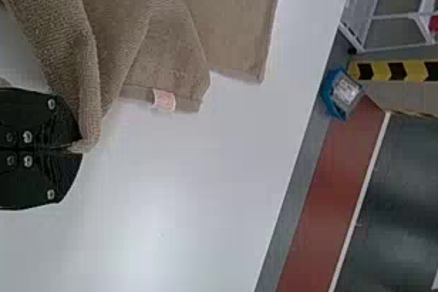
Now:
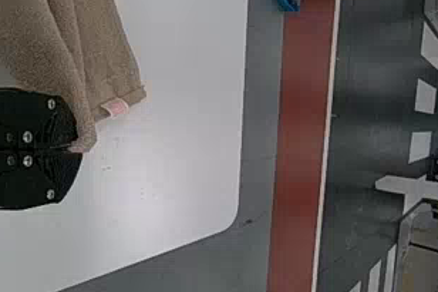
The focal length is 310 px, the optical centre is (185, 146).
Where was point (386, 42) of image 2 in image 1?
[431, 158]
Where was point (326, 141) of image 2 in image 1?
[344, 248]
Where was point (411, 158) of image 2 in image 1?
[436, 285]
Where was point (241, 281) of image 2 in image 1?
out of view
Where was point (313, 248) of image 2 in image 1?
out of view
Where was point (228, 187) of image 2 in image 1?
out of view
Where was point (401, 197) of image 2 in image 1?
out of view
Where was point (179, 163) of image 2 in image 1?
out of view
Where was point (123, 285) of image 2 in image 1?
out of view
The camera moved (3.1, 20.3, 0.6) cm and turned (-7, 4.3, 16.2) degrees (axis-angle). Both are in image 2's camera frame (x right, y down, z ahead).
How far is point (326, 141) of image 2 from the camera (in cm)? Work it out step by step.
In image 1: (344, 248)
Lens distortion: small
Corrected for the turn = (344, 248) rotated by (7, -4.3, -16.2) degrees = (328, 163)
Shift in y = 163 − 141 = 22 px
Pixels from centre = 163 − 146 = 17 px
Depth = (focal length × move down − pixels from centre × move ahead) ÷ shift = (310 × 20.3 − 17 × 0.6) ÷ 22 = (6293 − 10.2) ÷ 22 = 6282.8 ÷ 22 = 285.6 cm
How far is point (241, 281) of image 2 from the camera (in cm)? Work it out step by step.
In image 1: out of view, so can't triangulate
Depth by eye ≈ 205.3 cm
